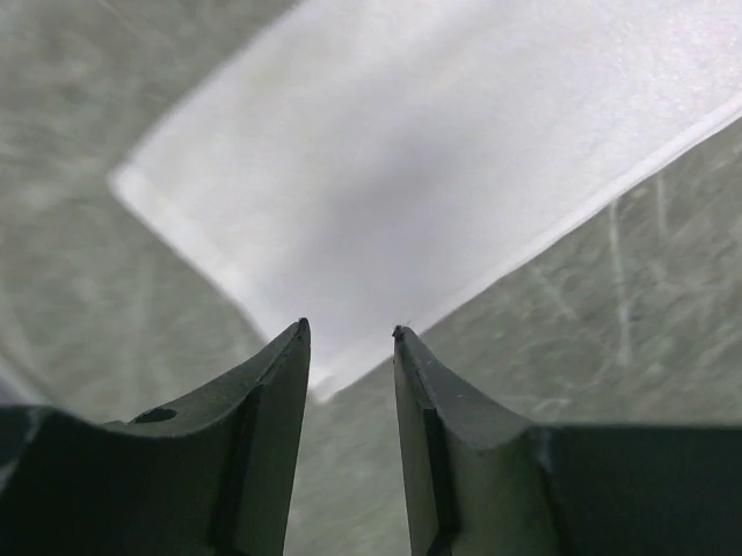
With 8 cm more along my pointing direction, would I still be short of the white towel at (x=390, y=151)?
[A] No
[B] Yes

[B]

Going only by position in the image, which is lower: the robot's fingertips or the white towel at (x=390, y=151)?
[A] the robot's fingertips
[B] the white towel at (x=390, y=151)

[A]

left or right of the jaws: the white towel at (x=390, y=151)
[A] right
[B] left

[A]

